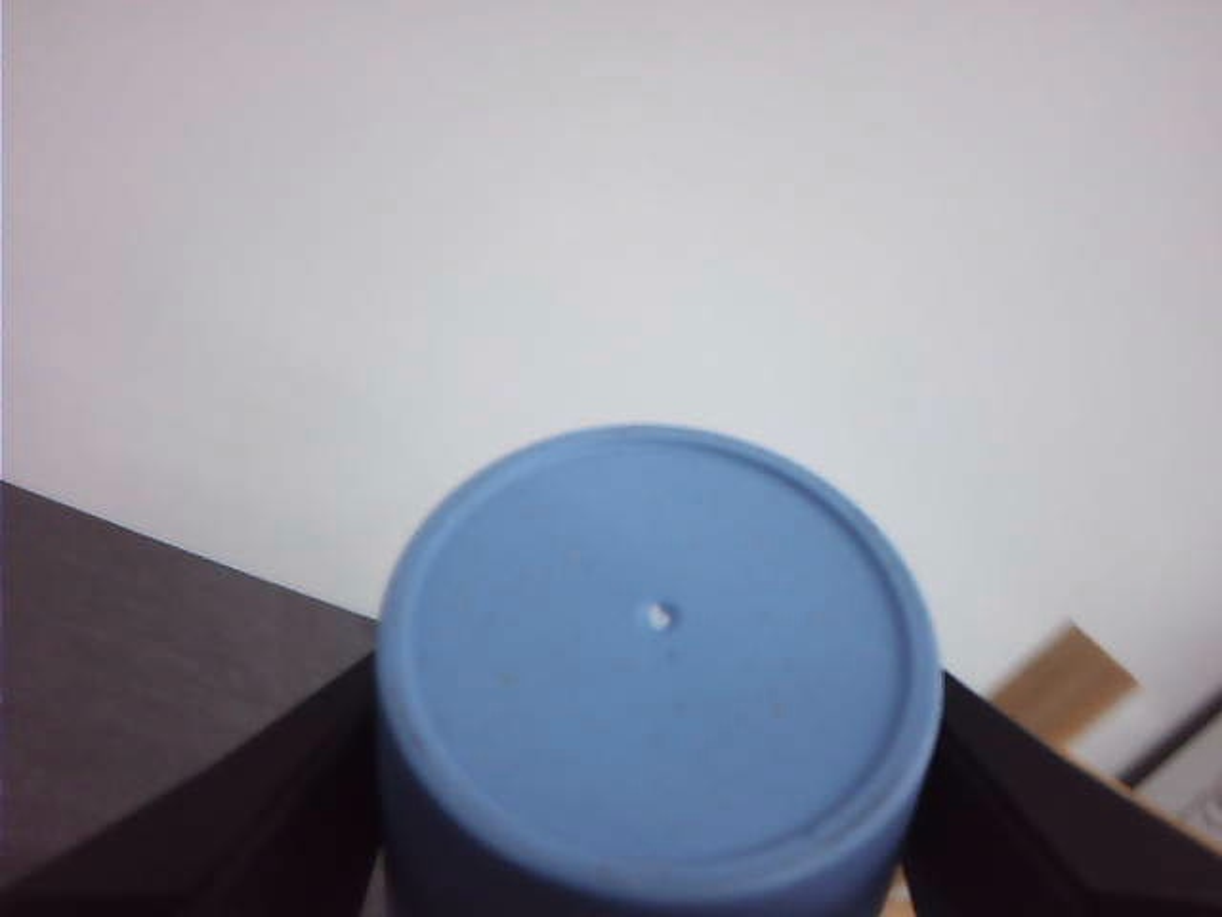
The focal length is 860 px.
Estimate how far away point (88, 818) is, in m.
0.378
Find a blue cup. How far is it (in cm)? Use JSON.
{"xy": [659, 677], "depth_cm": 8.2}
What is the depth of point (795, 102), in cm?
55.3
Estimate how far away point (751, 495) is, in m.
0.099
